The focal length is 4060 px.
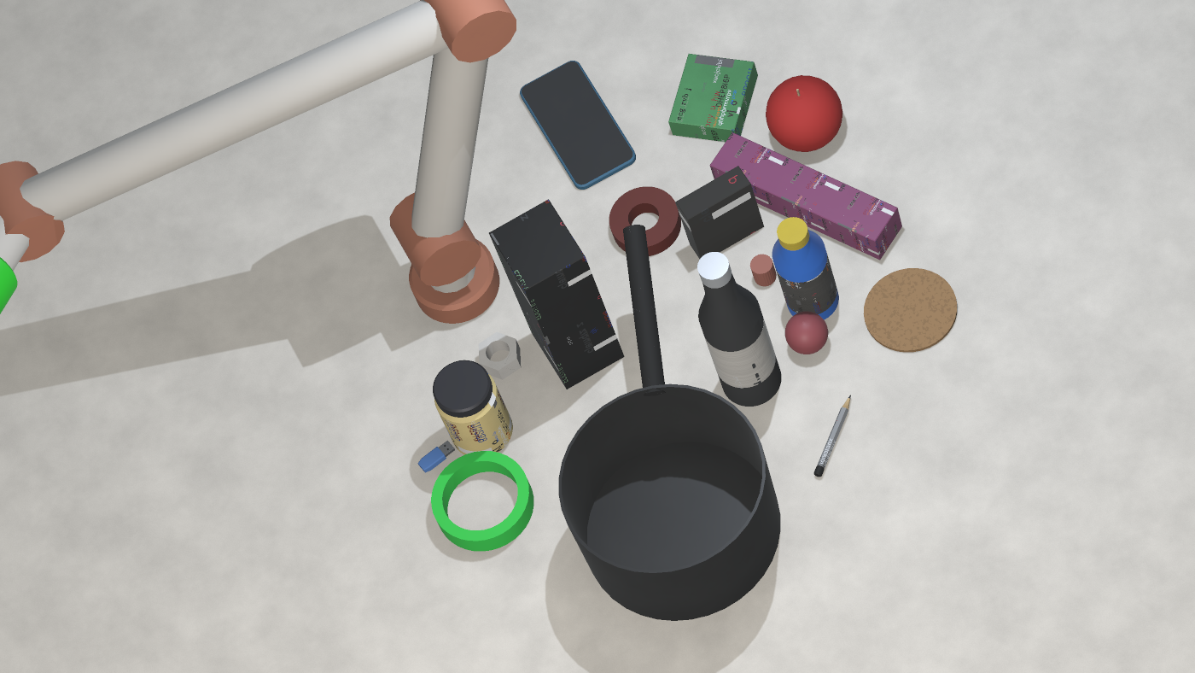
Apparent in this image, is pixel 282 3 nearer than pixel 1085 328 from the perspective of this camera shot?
No

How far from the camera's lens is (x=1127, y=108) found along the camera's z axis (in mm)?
4078

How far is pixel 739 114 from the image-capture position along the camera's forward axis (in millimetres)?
4133

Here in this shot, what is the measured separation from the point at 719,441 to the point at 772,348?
0.344ft

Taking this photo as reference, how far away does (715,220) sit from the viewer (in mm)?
4039

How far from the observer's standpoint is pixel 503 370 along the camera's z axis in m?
4.05

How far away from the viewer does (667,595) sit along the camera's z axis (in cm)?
385.0

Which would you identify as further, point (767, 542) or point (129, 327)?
point (129, 327)

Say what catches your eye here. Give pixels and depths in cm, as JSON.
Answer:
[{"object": "pot", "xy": [668, 485], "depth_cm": 397.0}, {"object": "box", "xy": [719, 213], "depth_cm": 403.2}]

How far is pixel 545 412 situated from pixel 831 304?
30.5 centimetres

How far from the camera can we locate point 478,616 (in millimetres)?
3946

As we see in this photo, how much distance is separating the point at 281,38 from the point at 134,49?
16.3 centimetres

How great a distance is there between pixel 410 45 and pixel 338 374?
463 mm

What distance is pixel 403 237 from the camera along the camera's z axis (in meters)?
4.03

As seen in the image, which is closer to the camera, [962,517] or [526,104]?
[962,517]

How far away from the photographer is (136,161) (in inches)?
152.84

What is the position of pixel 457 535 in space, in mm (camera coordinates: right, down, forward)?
(-137, 195, 3965)

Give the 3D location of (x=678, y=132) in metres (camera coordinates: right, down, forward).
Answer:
(0.083, -0.209, 4.158)
